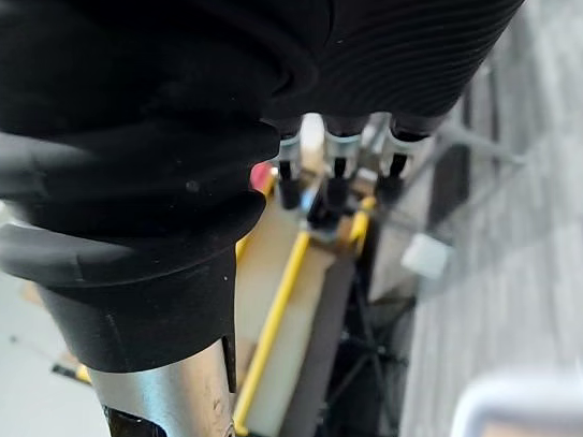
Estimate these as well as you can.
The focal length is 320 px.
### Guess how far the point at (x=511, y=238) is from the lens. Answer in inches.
38.5

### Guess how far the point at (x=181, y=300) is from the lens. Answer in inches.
2.7

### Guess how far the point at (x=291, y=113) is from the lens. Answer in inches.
3.6

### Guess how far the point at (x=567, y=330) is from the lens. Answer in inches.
28.8

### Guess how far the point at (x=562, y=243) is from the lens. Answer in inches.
32.6

